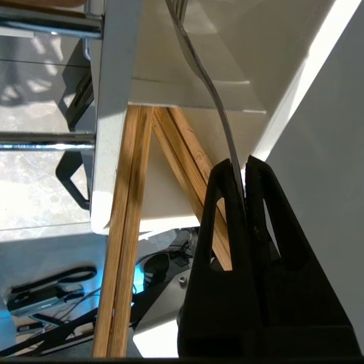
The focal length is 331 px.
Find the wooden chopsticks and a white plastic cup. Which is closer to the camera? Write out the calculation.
Wooden chopsticks: at (128, 202), depth: about 17.1 cm
White plastic cup: at (112, 125), depth: about 12.4 cm
Depths: 12.4 < 17.1
Closer to the camera: white plastic cup
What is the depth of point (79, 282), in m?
1.45
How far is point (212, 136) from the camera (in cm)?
18.9
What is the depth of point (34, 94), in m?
0.76
